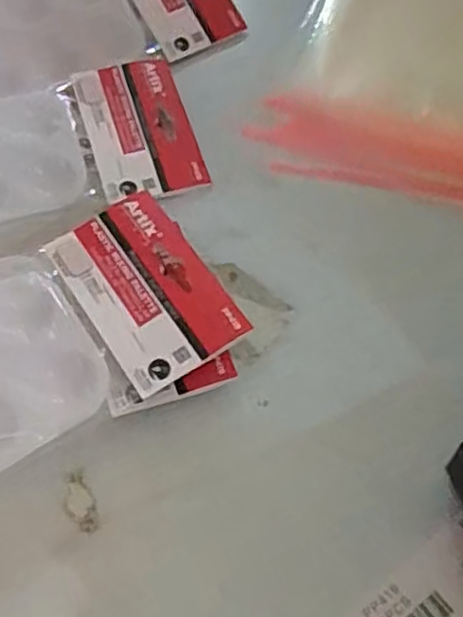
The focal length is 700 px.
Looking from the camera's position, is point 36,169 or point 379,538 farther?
point 36,169

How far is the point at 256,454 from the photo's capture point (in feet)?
1.13

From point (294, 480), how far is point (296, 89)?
9.94 inches

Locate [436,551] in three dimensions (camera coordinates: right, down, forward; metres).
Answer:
(0.092, 0.108, 0.319)

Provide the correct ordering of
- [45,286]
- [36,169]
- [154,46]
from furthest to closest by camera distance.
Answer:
1. [154,46]
2. [36,169]
3. [45,286]

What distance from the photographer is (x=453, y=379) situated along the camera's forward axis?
355 mm

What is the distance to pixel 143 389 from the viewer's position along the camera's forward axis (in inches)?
13.05

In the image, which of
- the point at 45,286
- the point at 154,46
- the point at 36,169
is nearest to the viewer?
the point at 45,286

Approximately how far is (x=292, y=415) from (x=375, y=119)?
19.7 cm

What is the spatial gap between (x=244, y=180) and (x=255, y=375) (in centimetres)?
12.4

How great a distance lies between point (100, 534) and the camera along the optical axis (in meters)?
0.33

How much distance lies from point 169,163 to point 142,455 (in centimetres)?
17.9

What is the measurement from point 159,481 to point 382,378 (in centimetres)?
12.3

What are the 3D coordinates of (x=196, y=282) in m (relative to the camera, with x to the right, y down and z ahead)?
(-0.018, -0.014, 0.358)

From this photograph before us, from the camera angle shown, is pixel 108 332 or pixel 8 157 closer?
pixel 108 332

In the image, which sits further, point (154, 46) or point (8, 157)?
point (154, 46)

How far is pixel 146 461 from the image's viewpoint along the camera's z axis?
1.125 ft

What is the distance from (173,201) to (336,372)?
0.460 ft

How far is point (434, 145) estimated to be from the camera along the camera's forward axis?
1.373ft

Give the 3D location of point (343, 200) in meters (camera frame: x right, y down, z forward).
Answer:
(0.066, -0.064, 0.411)

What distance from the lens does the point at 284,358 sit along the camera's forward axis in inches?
14.53

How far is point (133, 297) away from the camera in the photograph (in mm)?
352

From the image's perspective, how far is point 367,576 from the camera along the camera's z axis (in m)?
0.32
